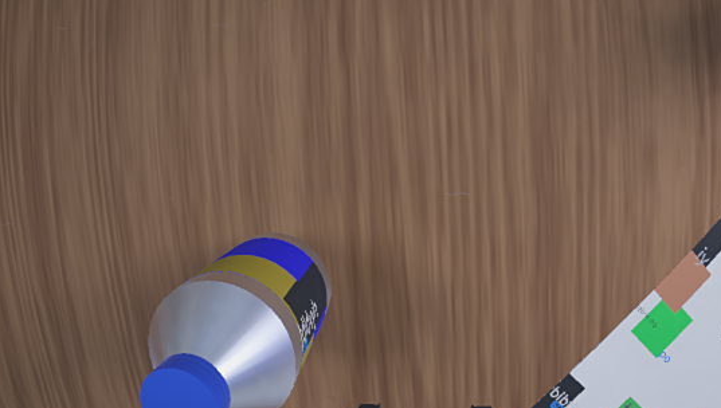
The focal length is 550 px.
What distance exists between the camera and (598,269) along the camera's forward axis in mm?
297

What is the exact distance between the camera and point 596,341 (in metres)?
0.303

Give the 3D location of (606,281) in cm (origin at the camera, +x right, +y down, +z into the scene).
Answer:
(14.3, 4.6, 29.7)

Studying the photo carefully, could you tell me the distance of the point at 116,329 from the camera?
13.04 inches

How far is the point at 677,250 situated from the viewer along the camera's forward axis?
290 mm

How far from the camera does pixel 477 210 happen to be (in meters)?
0.299

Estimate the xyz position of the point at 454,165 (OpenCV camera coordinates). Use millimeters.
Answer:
(51, -21, 297)

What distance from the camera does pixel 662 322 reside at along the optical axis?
297mm

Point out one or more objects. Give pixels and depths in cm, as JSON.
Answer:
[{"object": "bottle", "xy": [234, 338], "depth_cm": 19.6}]

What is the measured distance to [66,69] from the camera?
311 mm

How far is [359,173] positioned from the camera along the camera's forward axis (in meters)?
0.302
